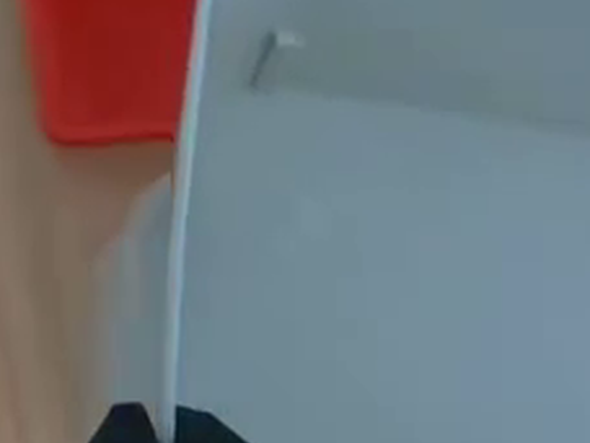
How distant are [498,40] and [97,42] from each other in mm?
216

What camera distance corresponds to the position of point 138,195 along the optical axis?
15.84 inches

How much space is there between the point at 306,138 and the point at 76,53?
0.20 m

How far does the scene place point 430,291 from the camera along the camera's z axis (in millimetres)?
189

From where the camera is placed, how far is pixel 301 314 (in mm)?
176

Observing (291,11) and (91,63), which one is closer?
(291,11)

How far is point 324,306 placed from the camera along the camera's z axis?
17.9cm

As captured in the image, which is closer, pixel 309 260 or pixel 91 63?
pixel 309 260

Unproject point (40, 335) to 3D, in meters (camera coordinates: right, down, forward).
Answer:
(-0.116, 0.052, 0.370)

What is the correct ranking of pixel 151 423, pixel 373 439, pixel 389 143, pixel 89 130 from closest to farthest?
1. pixel 151 423
2. pixel 373 439
3. pixel 389 143
4. pixel 89 130

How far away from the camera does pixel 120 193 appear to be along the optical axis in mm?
398

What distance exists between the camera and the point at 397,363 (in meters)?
0.18

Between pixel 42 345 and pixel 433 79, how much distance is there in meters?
0.24

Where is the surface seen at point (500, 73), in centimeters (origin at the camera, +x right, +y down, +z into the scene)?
(4.2, -3.1, 19.9)

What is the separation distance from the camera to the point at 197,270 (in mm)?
170

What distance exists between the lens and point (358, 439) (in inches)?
6.81

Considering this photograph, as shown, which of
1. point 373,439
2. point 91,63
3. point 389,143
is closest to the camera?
point 373,439

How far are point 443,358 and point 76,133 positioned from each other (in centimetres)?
15.3

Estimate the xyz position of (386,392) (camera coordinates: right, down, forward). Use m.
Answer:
(0.018, 0.035, 0.178)

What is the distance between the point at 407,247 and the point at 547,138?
4.5 centimetres

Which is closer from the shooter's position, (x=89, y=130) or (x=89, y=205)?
(x=89, y=130)

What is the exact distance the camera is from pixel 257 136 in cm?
18.6
